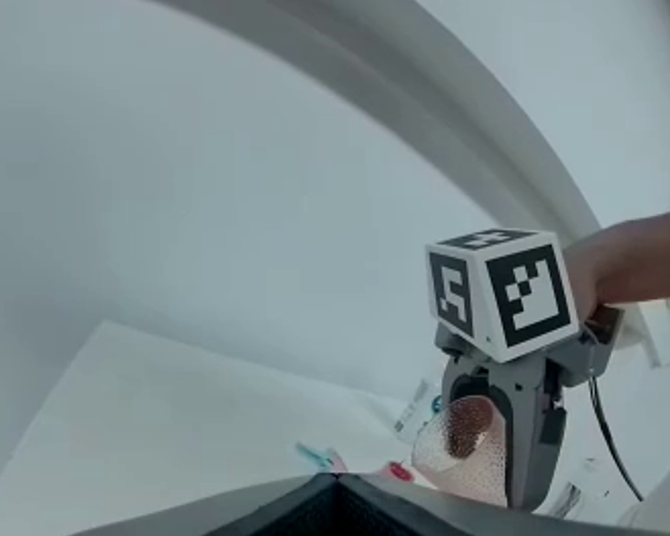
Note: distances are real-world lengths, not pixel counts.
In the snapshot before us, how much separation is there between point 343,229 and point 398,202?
5.74 inches

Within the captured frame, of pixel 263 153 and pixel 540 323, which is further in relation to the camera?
pixel 263 153

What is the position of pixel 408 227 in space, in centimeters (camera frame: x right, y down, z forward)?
(17.0, -9.7, 71.5)

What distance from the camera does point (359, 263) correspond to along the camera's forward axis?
688 millimetres

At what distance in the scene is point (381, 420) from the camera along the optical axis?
606 mm

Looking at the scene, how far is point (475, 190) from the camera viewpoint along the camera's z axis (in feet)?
2.519

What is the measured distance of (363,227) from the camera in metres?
0.676

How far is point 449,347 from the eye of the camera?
22.0 cm

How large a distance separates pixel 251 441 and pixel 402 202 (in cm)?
57.3

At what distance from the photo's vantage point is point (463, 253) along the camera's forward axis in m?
0.176

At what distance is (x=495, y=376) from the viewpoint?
199mm

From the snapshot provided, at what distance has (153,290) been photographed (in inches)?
21.48

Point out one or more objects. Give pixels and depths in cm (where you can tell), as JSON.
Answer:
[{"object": "marker cube", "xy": [499, 292], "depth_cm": 16.2}, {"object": "cup", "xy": [475, 443]}]

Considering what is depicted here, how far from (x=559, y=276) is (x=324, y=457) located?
382mm

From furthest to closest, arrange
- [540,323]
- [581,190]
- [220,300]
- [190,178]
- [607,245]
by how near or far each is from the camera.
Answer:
[581,190] → [220,300] → [190,178] → [607,245] → [540,323]

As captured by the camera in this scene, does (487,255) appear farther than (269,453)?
No

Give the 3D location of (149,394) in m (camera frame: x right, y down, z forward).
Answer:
(-0.257, 0.165, 0.359)

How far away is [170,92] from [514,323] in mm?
634
